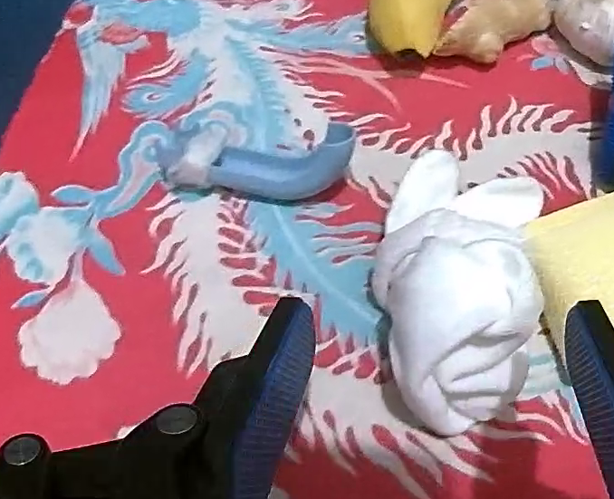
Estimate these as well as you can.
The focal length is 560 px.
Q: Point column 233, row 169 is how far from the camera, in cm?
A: 20.2 cm
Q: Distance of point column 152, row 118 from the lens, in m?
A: 0.231 m
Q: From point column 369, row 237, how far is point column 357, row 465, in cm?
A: 7.9 cm
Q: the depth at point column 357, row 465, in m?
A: 0.157 m
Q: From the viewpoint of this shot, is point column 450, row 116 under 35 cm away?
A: yes
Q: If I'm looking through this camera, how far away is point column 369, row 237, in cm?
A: 19.6 cm
